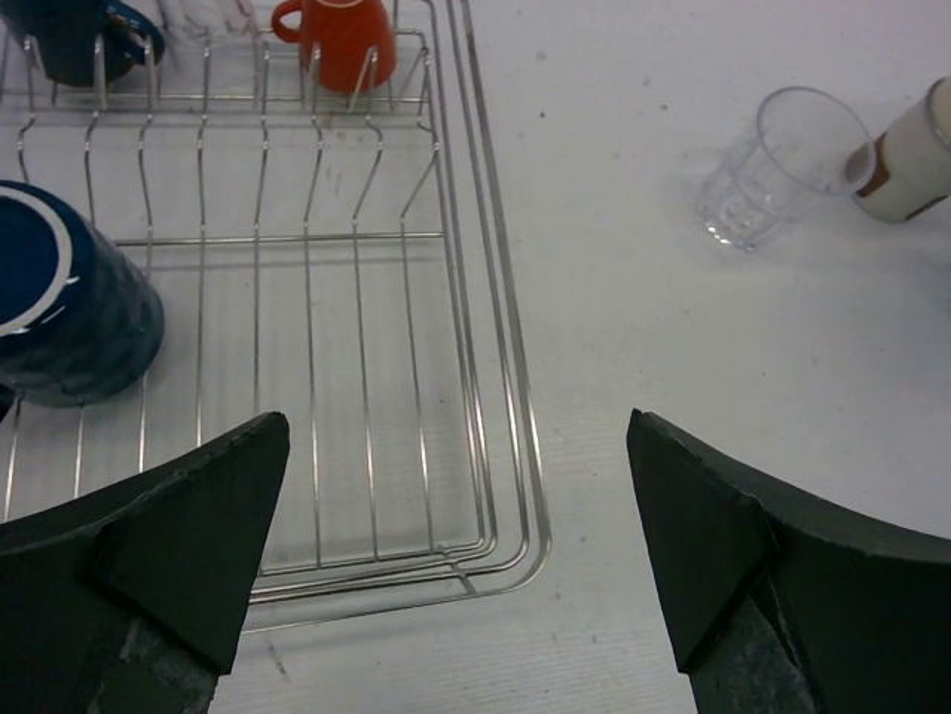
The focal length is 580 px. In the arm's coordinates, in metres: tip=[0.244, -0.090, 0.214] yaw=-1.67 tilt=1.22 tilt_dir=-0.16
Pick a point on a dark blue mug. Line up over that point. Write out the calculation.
Dark blue mug: at (64, 29)
Where the gripper would land: (413, 532)
Error right in the image ≈ -0.212 m
Error up in the image ≈ 0.263 m
Image right, in the arm's axes = (cos(yaw), sin(yaw)) = (cos(-1.67), sin(-1.67)) = (-0.099, -0.995)
Image up, in the arm's axes = (-sin(yaw), cos(yaw)) = (0.995, -0.099)
Move = error right × image right + error up × image up = -0.212 × (-0.099, -0.995) + 0.263 × (0.995, -0.099) = (0.283, 0.185) m
Target = tip + move = (0.244, -0.090) + (0.283, 0.185) = (0.527, 0.095) m
Distance to move = √(0.283² + 0.185²) = 0.338 m
Lined up already (within 0.02 m)? 0.338 ≥ 0.02, so no
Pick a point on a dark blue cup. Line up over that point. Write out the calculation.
Dark blue cup: at (80, 313)
Where the gripper would land: (413, 532)
Error right in the image ≈ -0.150 m
Error up in the image ≈ 0.077 m
Image right, in the arm's axes = (cos(yaw), sin(yaw)) = (cos(-1.67), sin(-1.67)) = (-0.099, -0.995)
Image up, in the arm's axes = (-sin(yaw), cos(yaw)) = (0.995, -0.099)
Move = error right × image right + error up × image up = -0.150 × (-0.099, -0.995) + 0.077 × (0.995, -0.099) = (0.091, 0.142) m
Target = tip + move = (0.244, -0.090) + (0.091, 0.142) = (0.335, 0.052) m
Distance to move = √(0.091² + 0.142²) = 0.169 m
Lined up already (within 0.02 m)? 0.169 ≥ 0.02, so no
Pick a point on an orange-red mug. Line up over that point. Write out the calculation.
Orange-red mug: at (345, 29)
Where the gripper would land: (413, 532)
Error right in the image ≈ -0.058 m
Error up in the image ≈ 0.289 m
Image right, in the arm's axes = (cos(yaw), sin(yaw)) = (cos(-1.67), sin(-1.67)) = (-0.099, -0.995)
Image up, in the arm's axes = (-sin(yaw), cos(yaw)) = (0.995, -0.099)
Move = error right × image right + error up × image up = -0.058 × (-0.099, -0.995) + 0.289 × (0.995, -0.099) = (0.293, 0.029) m
Target = tip + move = (0.244, -0.090) + (0.293, 0.029) = (0.537, -0.061) m
Distance to move = √(0.293² + 0.029²) = 0.294 m
Lined up already (within 0.02 m)? 0.294 ≥ 0.02, so no
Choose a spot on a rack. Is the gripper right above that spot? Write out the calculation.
Rack: at (315, 234)
Where the gripper would land: (413, 532)
Error right in the image ≈ -0.073 m
Error up in the image ≈ 0.189 m
Image right, in the arm's axes = (cos(yaw), sin(yaw)) = (cos(-1.67), sin(-1.67)) = (-0.099, -0.995)
Image up, in the arm's axes = (-sin(yaw), cos(yaw)) = (0.995, -0.099)
Move = error right × image right + error up × image up = -0.073 × (-0.099, -0.995) + 0.189 × (0.995, -0.099) = (0.195, 0.054) m
Target = tip + move = (0.244, -0.090) + (0.195, 0.054) = (0.439, -0.036) m
Distance to move = √(0.195² + 0.054²) = 0.202 m
Lined up (within 0.02 m)? 0.202 ≥ 0.02, so no
